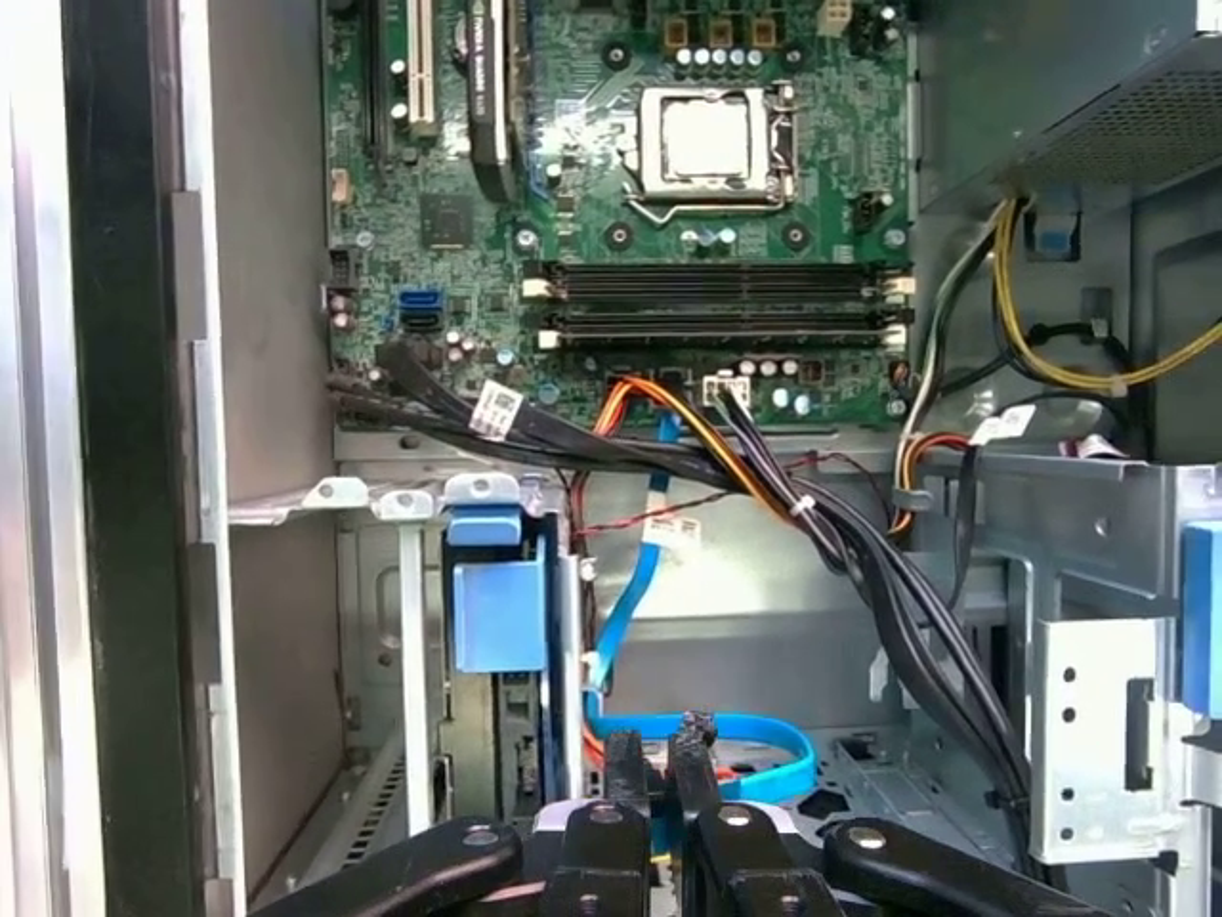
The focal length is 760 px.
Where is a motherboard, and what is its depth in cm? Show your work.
Location: (587, 191)
Edge pixels: (331, 214), (907, 214)
Span in pixels = 907 - 331 = 576 px
Real span ≈ 24.1 cm
Depth = focal length · real span / span in pixels = 760 · 24.1 / 576 = 31.8 cm
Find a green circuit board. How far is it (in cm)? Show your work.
Location: (417, 230)
Edge pixels: (331, 214), (907, 214)
Span in pixels = 907 - 331 = 576 px
Real span ≈ 24.1 cm
Depth = focal length · real span / span in pixels = 760 · 24.1 / 576 = 31.8 cm
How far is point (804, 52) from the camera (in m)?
0.32
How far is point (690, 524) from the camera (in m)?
0.29
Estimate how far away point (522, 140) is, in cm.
26.4
